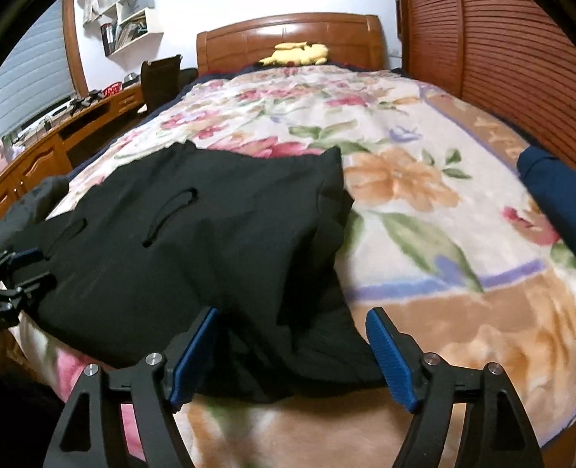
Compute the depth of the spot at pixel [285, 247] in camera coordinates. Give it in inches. About 4.9 inches from the camera.
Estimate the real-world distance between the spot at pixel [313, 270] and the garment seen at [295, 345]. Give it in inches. roughly 1.7 inches
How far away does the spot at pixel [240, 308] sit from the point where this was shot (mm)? Around 113 millimetres.
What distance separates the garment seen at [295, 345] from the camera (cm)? Its depth is about 11.0 centimetres.
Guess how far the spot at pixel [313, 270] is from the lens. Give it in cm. I'd say 13.6 centimetres.
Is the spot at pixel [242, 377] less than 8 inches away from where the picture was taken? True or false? True
